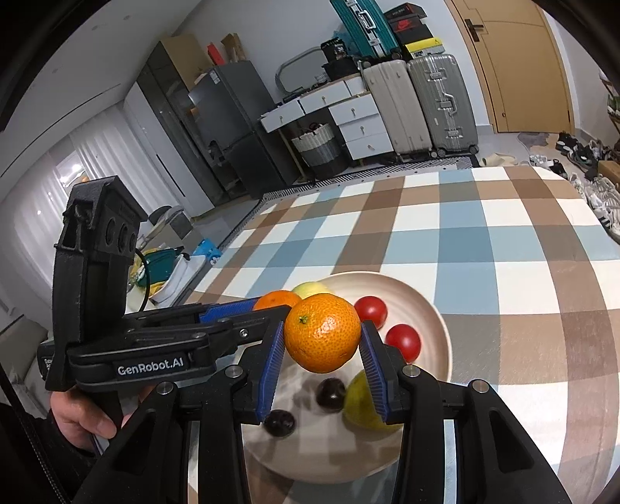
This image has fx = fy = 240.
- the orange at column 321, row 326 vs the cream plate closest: The orange
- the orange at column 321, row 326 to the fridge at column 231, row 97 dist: 2258 mm
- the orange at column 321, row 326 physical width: 37 mm
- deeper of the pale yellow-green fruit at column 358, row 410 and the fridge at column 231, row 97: The fridge
